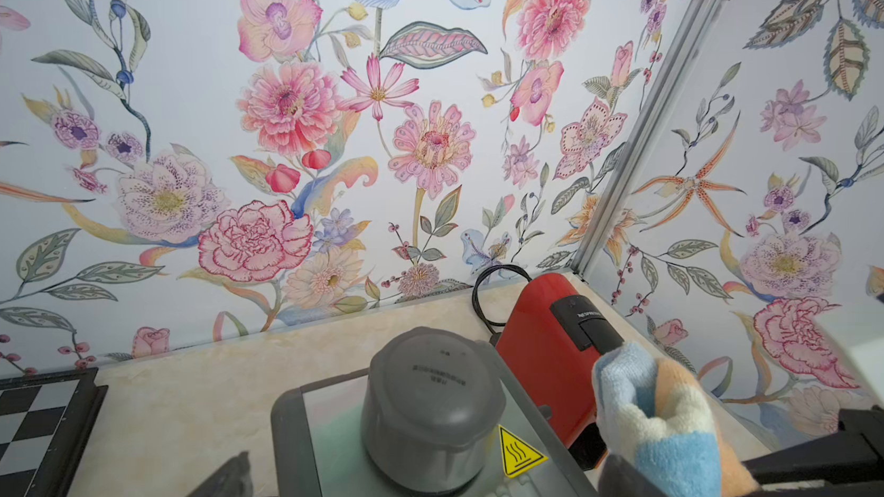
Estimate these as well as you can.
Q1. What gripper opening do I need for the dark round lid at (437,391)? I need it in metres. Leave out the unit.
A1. 0.070

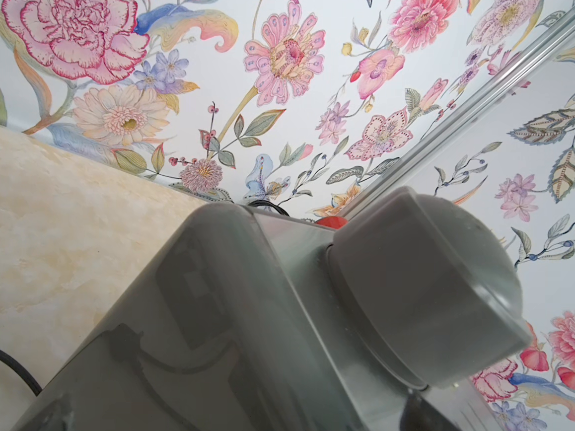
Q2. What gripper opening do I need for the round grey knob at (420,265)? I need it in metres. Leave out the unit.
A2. 0.060

